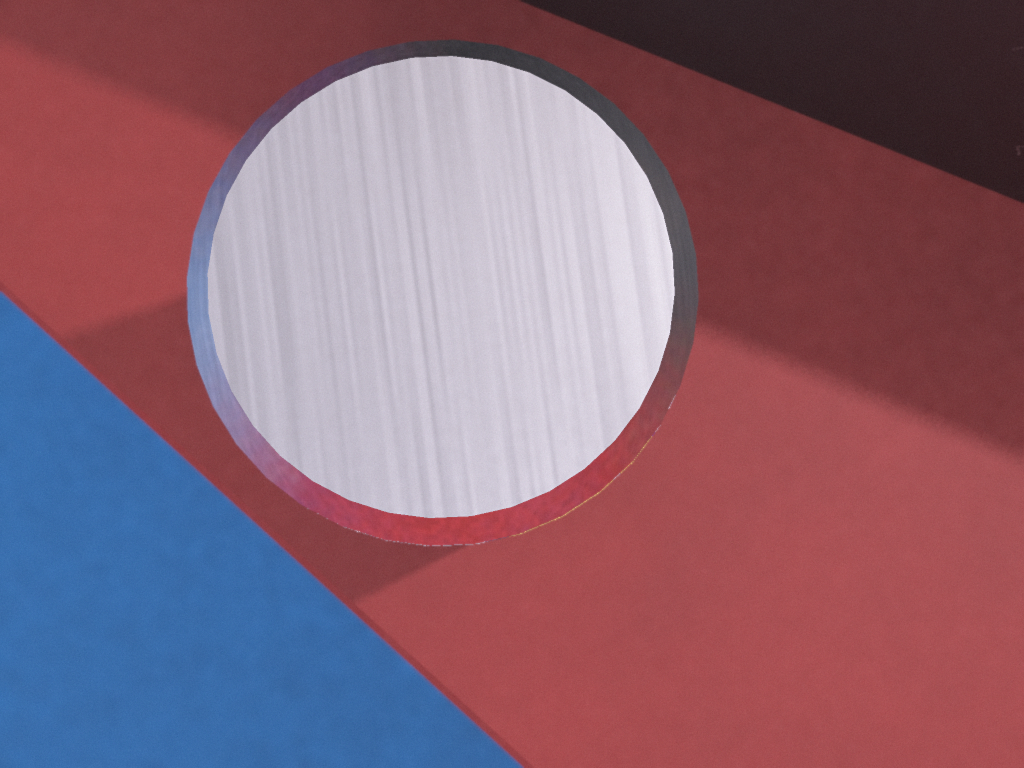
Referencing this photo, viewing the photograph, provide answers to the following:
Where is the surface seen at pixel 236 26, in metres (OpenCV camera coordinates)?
(-0.066, -0.086, 0.285)

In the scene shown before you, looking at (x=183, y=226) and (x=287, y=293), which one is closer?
(x=287, y=293)

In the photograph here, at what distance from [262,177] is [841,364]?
0.16 meters

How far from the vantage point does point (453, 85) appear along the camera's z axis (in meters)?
0.17

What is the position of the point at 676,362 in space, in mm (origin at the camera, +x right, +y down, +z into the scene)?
(23, -3, 169)

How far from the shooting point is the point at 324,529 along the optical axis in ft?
0.90

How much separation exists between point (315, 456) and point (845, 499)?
152 mm

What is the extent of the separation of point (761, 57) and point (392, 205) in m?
0.13

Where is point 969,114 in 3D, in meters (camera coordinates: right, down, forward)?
(0.095, -0.056, 0.248)

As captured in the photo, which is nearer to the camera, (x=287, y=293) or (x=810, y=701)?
(x=287, y=293)

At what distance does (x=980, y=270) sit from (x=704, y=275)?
0.07 m

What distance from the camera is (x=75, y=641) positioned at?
3.472 ft

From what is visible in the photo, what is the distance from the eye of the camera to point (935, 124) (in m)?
0.26

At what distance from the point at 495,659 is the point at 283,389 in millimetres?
125

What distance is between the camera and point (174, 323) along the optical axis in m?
0.28

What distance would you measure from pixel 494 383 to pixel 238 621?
0.95 meters

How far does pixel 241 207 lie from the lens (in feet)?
0.55

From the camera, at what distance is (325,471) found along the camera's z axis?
0.17 meters

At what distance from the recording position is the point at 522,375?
167 mm

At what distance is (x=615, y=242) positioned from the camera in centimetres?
16.8

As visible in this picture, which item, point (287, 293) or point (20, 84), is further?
point (20, 84)
